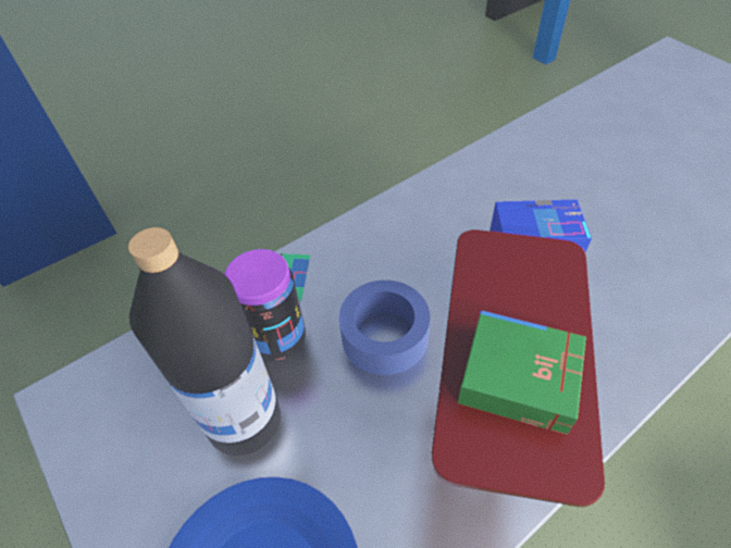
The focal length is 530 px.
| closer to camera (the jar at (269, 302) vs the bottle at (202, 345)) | The bottle |
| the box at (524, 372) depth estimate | 15.4 inches |
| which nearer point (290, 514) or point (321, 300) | Point (290, 514) |
